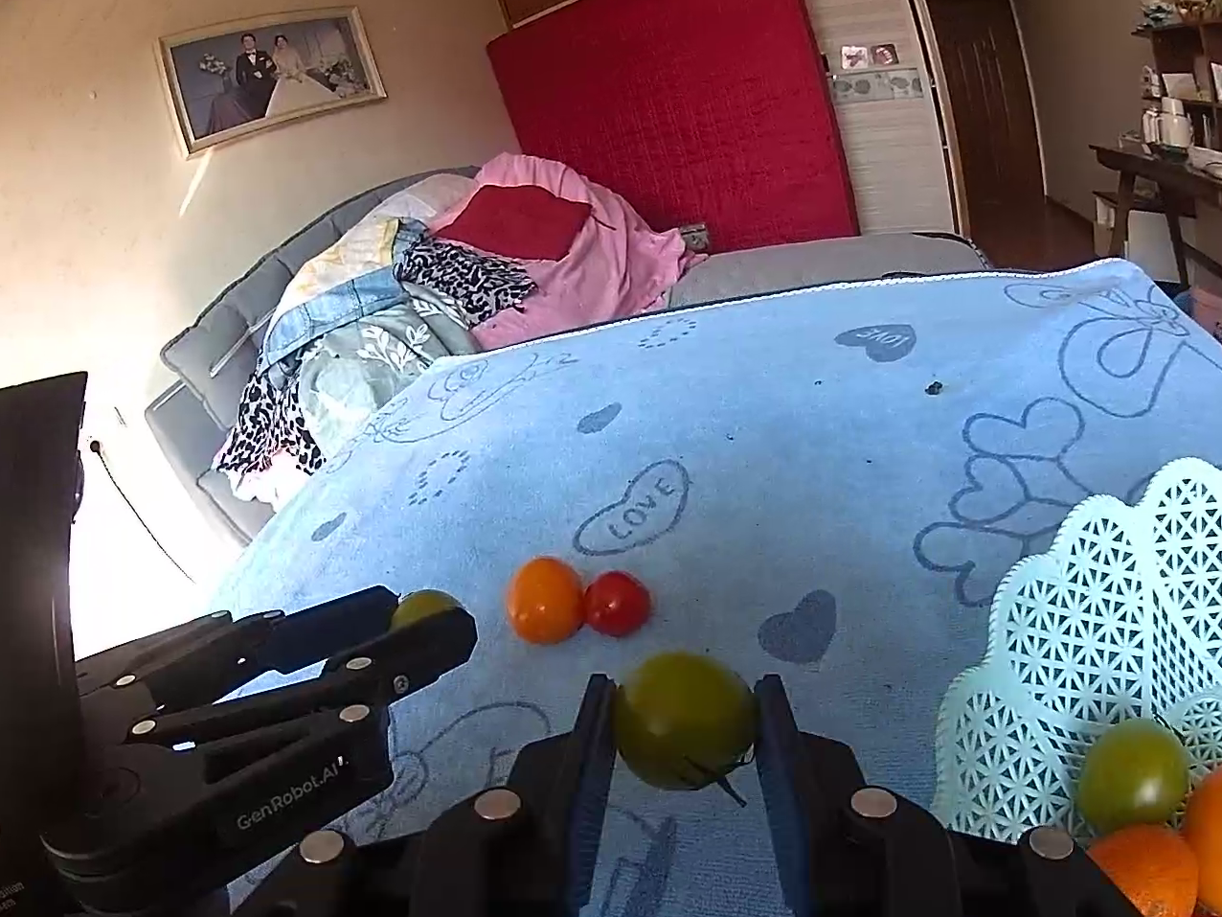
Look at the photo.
Input: The small red tomato at pixel (615, 599) is the destination. Which way should the pale lattice basket at pixel (1125, 626) be pushed: left or right?
Output: Left.
Input: Is the small red tomato at pixel (615, 599) farther from or closer to the camera than the green tomato at pixel (684, 716)? State which.
Output: Farther.
Input: Is the width of the small red tomato at pixel (615, 599) larger than 0.05 metres?
Output: No.
